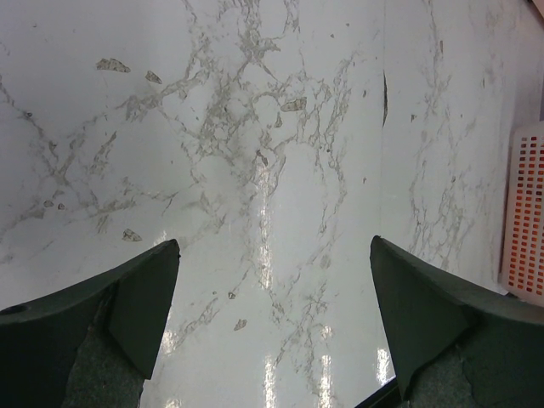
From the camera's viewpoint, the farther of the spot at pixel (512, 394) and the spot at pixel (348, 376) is the spot at pixel (348, 376).
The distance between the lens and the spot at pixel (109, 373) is 0.088 meters.
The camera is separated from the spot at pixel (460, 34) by 0.403 meters.
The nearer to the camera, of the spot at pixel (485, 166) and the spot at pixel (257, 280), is the spot at pixel (257, 280).
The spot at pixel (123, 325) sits 0.096 meters from the camera.
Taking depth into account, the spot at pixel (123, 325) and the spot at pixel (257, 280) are 0.157 meters apart.
